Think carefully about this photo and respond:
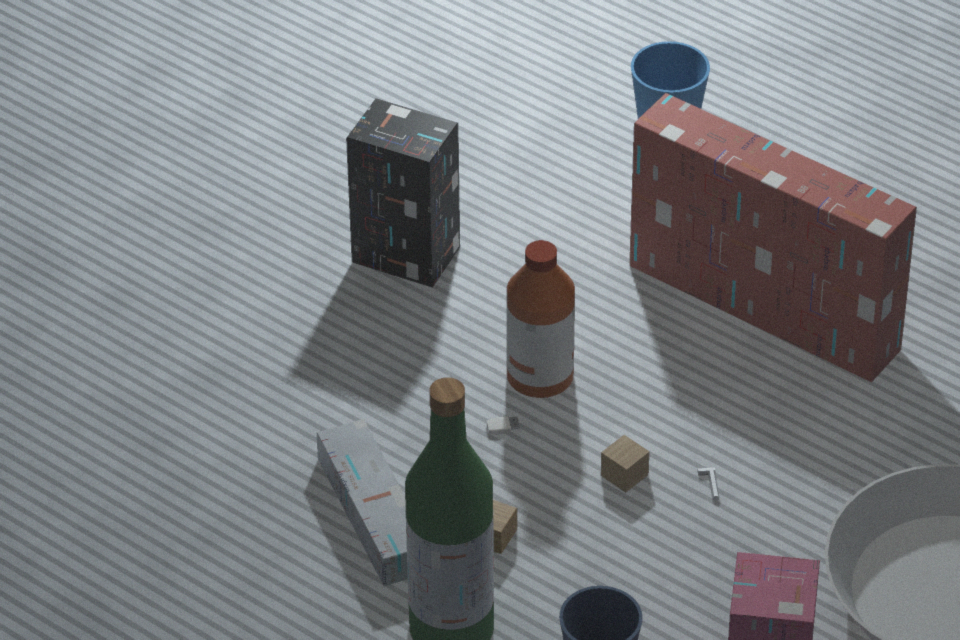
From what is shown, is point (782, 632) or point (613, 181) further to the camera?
point (613, 181)

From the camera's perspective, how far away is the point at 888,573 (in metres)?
3.132

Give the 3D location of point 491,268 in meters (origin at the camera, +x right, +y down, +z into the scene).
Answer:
(0.011, -0.051, 3.432)

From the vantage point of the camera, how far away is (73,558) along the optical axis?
315.7cm

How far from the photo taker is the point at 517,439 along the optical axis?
10.702 ft

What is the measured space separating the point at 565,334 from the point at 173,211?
1.559 feet

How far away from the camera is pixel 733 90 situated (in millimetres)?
3626

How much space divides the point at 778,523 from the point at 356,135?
1.825ft

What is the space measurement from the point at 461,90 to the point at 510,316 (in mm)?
450

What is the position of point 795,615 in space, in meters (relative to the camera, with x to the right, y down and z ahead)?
(0.258, 0.241, 2.819)

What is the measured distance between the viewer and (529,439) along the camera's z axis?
3262mm

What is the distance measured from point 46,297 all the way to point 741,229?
0.689 meters

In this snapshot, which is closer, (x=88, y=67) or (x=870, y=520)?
(x=870, y=520)

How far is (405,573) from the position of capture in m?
3.129

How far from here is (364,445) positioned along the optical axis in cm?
320.6

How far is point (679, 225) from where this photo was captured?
334.9 centimetres

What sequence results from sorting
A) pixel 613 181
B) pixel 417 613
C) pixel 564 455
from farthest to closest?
pixel 613 181
pixel 564 455
pixel 417 613
